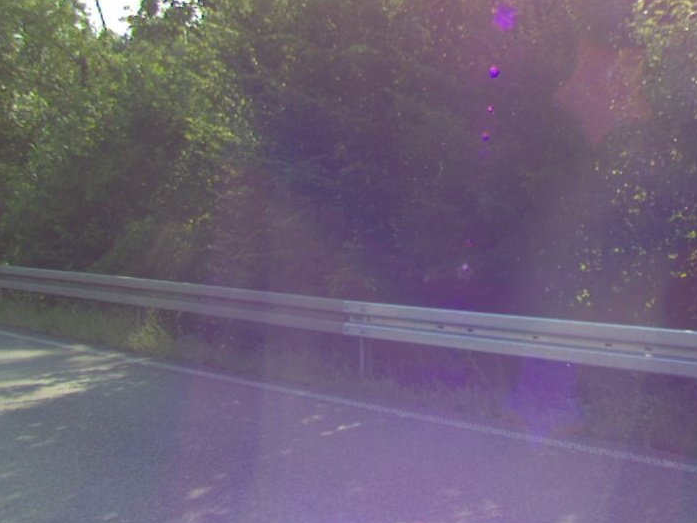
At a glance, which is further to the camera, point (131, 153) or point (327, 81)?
point (131, 153)

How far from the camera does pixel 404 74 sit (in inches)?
406

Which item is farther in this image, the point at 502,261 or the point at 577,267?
the point at 577,267

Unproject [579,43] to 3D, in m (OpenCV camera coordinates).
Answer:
(2.33, -2.13, 9.73)

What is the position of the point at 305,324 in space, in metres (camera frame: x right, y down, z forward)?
(-0.37, 0.56, 9.46)

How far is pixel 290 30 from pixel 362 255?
2551 mm

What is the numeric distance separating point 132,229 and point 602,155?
7142 mm

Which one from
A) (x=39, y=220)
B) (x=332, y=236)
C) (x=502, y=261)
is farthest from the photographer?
(x=39, y=220)

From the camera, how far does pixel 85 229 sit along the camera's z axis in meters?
15.9

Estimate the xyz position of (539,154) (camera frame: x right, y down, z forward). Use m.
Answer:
(2.09, -1.13, 10.68)

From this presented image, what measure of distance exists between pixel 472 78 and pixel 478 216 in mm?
1403

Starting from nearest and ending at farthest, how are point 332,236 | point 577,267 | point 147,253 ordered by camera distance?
point 332,236 < point 577,267 < point 147,253

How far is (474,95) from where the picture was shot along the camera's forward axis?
9.94 metres

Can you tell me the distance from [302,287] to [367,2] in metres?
3.15

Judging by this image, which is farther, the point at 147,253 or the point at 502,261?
the point at 147,253

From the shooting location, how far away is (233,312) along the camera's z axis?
10.4 m

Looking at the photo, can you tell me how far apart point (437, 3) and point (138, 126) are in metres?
6.29

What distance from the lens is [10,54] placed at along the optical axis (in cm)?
2059

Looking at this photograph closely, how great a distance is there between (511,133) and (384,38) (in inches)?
70.8

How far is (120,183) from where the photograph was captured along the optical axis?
50.6ft

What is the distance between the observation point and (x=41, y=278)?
541 inches

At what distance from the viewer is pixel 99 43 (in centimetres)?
2489

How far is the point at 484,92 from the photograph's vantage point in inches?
388
